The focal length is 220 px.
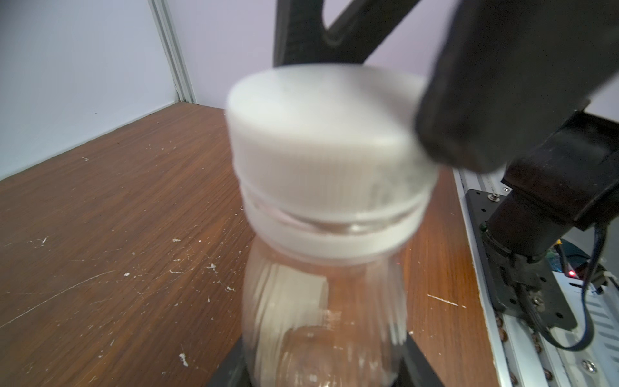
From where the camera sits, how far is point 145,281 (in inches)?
9.18

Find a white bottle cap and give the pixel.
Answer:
(322, 143)

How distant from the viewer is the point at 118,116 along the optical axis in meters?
0.50

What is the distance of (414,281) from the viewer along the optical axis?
248 millimetres

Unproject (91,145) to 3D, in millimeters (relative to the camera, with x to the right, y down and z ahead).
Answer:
(-433, -122, 430)

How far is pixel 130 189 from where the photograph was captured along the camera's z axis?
13.32 inches

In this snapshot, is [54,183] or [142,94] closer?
[54,183]

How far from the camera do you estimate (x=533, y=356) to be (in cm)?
20.2

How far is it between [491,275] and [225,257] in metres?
0.31

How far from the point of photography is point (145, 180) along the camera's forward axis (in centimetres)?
35.7

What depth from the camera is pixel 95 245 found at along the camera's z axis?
262 mm

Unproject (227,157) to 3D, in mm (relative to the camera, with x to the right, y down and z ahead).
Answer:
(-158, -95, 416)

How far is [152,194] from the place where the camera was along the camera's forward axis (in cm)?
33.2

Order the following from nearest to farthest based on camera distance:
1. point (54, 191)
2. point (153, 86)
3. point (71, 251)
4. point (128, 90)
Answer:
point (71, 251), point (54, 191), point (128, 90), point (153, 86)

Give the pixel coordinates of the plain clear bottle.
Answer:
(322,318)

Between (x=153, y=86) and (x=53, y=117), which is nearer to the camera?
(x=53, y=117)

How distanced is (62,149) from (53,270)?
0.33 m

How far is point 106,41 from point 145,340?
22.66 inches

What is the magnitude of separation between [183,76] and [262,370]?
0.75 metres
